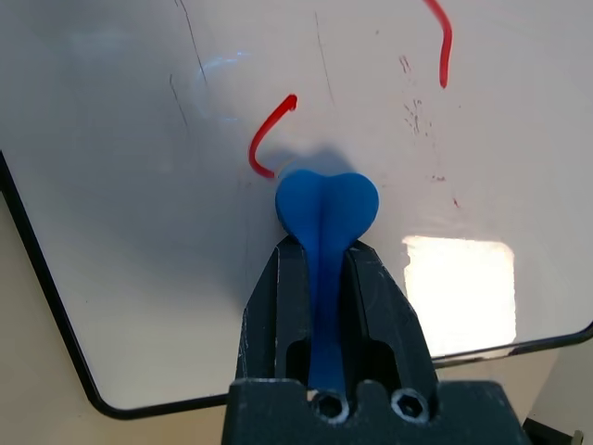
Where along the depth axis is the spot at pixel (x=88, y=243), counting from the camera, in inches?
4.8 in.
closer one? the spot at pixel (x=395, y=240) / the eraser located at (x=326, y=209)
The eraser located at (x=326, y=209).
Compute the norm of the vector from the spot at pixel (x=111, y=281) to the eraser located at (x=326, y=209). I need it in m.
0.079 m.
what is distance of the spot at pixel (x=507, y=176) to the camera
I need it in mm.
138 mm.
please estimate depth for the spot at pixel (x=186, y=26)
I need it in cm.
10.9 cm.
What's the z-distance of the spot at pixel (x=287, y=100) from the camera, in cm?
11.9 cm.
